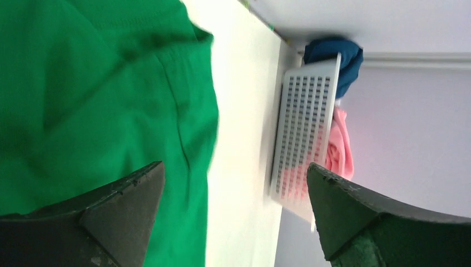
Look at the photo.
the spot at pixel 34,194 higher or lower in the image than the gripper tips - lower
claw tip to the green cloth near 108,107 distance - 8.6 centimetres
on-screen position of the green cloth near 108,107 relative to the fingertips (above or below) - above
